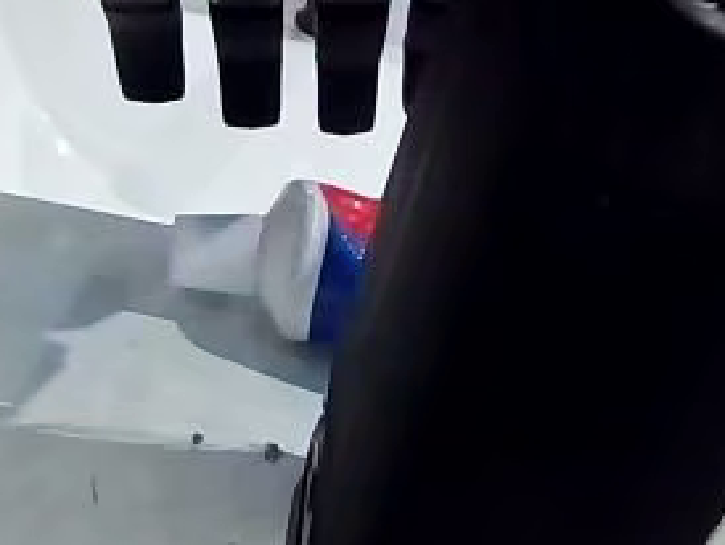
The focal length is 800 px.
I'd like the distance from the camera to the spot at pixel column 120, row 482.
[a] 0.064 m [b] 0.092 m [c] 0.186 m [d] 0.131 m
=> [d]
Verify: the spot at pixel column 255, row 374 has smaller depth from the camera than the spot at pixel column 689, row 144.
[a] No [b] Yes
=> [a]
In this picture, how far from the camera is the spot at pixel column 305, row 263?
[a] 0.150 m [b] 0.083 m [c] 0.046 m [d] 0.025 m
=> [a]
